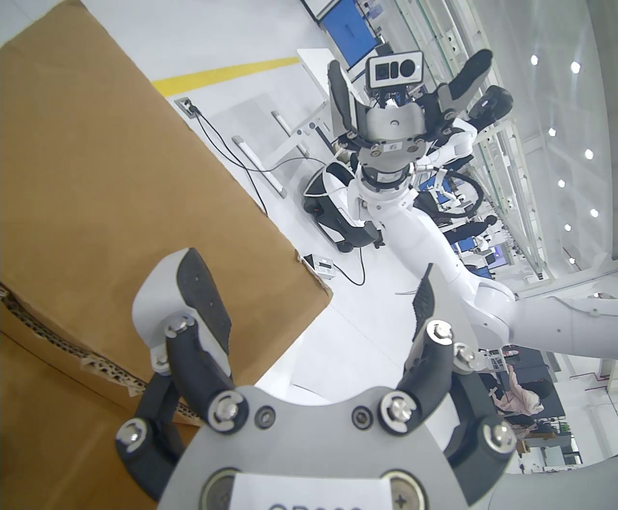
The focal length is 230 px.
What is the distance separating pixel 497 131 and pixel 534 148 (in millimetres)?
900

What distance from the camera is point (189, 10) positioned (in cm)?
167.5

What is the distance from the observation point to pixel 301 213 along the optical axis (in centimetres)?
183.0

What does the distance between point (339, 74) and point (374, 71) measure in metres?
0.109

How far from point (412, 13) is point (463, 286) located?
6.580 meters

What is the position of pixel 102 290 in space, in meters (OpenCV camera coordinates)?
(-0.102, 0.017, 0.106)

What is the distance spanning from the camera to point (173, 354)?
7.2 cm

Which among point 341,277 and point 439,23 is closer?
point 341,277

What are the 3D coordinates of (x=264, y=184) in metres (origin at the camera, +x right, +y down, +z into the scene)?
(-0.341, -0.497, 1.608)

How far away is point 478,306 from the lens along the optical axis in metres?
0.376

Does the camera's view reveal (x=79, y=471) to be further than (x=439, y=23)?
No

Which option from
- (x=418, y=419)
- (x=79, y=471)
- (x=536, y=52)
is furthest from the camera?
(x=536, y=52)

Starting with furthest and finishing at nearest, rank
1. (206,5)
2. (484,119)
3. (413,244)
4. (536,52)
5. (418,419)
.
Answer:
(536,52), (206,5), (484,119), (413,244), (418,419)

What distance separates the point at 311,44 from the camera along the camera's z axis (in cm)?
366.9

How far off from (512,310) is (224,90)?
2.130m

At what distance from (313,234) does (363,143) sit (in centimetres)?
161.3

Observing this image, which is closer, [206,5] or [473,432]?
[473,432]

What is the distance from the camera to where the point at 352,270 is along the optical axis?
213.3cm

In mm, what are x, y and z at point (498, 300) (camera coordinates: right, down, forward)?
(310, 76, 374)

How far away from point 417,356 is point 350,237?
5.903 feet

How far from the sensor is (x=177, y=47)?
145.9 centimetres

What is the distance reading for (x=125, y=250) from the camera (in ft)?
0.347

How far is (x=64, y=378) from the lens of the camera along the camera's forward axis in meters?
0.193
